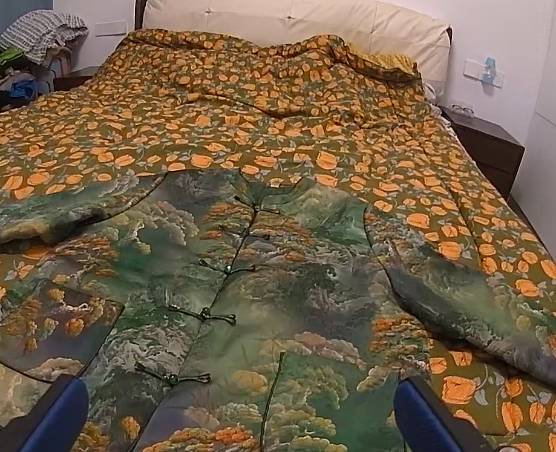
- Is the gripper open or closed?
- It is open.
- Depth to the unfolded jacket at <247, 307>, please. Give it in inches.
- 17.4 in.
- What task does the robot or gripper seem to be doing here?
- It seems to be getting ready to fold a jacket that is laid out on a bed.
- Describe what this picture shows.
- A green patterned jacket with knotted fastenings lies spread out on a bed with an orange and green floral cover, with two blue gripper fingers at the bottom of the view.
